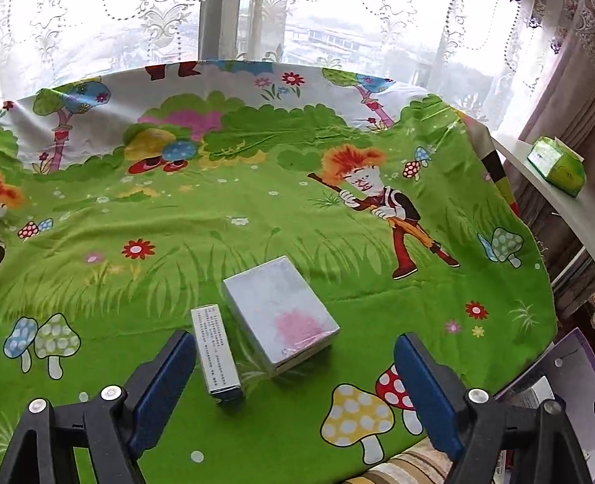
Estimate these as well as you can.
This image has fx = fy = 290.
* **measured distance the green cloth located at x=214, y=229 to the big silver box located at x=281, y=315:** 154 mm.
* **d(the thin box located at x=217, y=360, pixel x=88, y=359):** 132 mm.
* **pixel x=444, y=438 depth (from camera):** 61 mm.
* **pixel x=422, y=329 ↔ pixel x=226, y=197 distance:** 291 mm.
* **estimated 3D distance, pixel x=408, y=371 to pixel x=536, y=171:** 642 mm.
